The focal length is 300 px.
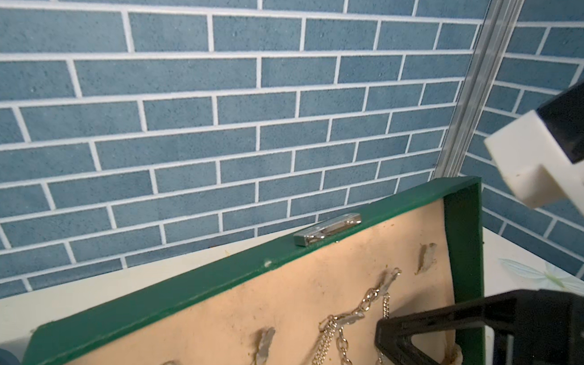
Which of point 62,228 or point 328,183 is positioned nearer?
point 62,228

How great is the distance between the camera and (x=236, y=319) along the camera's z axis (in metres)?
0.11

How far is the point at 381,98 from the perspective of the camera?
1.740 feet

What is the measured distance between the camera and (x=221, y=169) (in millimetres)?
439

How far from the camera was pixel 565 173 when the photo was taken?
0.11 meters

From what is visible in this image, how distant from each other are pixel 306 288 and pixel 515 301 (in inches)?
2.99

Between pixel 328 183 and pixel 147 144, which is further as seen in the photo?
pixel 328 183

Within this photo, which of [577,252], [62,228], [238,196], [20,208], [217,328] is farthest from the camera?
[577,252]

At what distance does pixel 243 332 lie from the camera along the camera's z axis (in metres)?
0.11

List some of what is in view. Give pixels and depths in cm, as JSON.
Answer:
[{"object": "silver latch", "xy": [326, 230], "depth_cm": 13.2}]

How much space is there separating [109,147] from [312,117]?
287mm

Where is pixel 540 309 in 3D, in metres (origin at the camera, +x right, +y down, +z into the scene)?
(0.082, 0.040, 0.104)

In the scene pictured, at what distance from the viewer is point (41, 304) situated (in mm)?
331

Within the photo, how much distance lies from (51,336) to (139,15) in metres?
0.34

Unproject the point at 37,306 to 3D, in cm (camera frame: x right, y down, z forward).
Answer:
(-31.7, 14.3, 32.8)

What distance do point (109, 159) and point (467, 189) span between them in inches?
14.49

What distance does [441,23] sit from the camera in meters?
0.53

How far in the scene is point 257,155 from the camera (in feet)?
1.50
